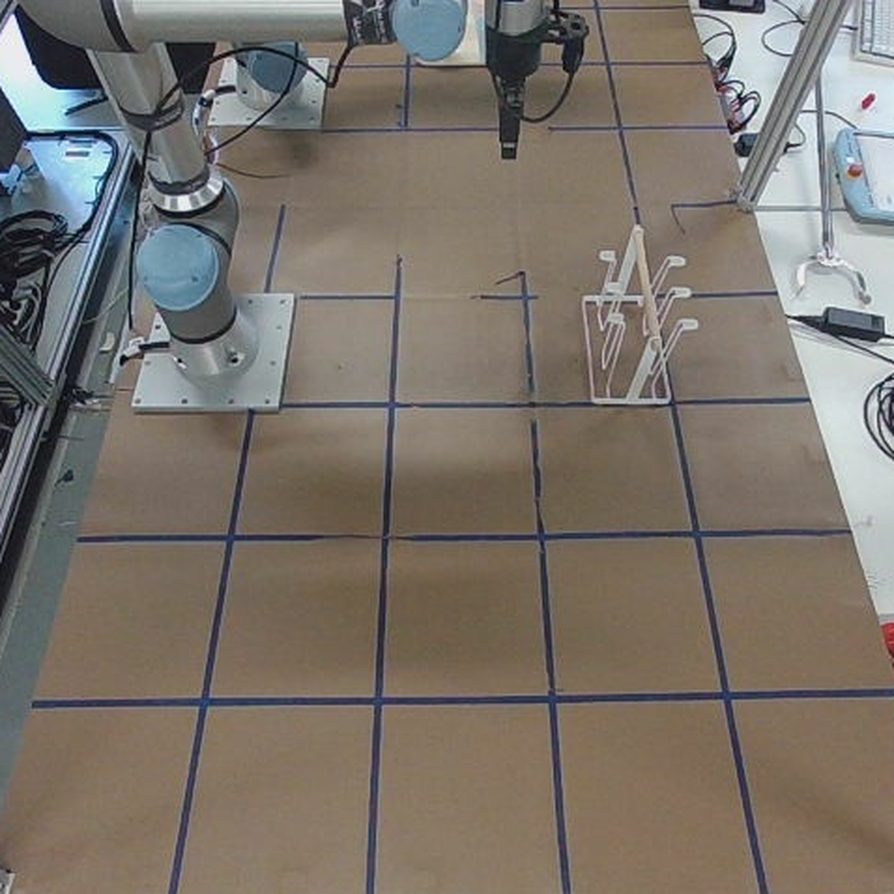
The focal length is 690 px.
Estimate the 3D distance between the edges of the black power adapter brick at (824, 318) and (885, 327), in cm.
11.5
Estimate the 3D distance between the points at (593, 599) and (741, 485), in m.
0.311
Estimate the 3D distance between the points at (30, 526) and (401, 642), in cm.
148.1
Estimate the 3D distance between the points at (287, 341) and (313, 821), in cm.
76.3
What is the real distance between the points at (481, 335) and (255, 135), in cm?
72.4
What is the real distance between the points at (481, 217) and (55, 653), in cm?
106.3
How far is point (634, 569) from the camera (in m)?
1.032
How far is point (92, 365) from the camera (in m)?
2.206
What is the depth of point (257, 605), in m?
1.012
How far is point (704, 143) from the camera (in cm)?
150.5
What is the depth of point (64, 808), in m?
0.883
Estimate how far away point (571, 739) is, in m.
0.918
